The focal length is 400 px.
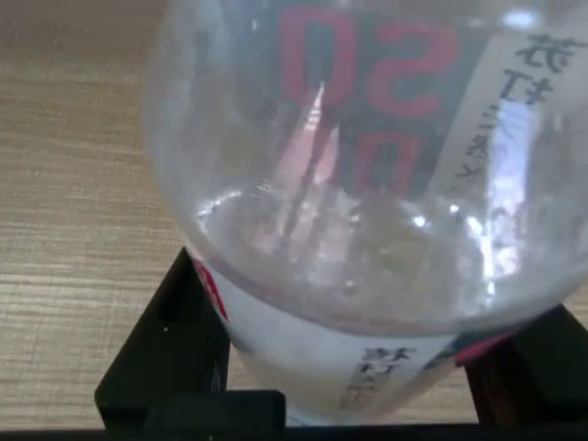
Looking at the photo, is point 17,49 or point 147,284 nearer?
point 147,284

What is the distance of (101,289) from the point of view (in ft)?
0.595

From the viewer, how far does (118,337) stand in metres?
0.173

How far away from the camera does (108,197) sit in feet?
0.662

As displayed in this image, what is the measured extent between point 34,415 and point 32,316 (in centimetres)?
4.0

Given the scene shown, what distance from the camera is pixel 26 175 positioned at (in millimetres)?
202

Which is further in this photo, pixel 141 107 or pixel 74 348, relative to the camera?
pixel 141 107

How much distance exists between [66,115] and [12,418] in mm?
150

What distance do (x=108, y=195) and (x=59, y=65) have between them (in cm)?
9.6

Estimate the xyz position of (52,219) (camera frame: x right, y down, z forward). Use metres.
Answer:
(-0.116, 0.000, 0.193)

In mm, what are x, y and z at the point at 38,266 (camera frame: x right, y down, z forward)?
(-116, 21, 183)

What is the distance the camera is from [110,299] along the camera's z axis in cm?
18.0

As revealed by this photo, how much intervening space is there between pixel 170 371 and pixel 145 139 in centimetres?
17.9

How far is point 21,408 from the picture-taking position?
158 millimetres

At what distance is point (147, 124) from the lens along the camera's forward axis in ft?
0.746

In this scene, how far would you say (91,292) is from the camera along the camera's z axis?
0.181 meters

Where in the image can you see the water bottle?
[399,221]
